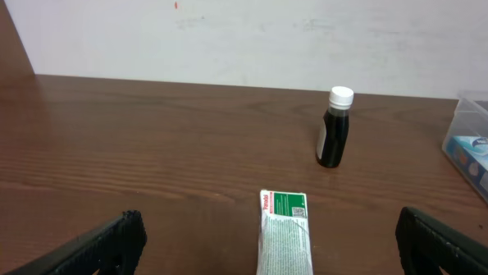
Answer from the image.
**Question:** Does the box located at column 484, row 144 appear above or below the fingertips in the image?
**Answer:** above

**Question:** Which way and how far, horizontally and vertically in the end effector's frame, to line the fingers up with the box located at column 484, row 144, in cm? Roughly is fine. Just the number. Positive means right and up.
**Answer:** +31, -11

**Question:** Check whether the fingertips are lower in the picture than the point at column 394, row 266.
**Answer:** no

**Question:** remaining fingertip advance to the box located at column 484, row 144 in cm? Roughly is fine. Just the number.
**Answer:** 25

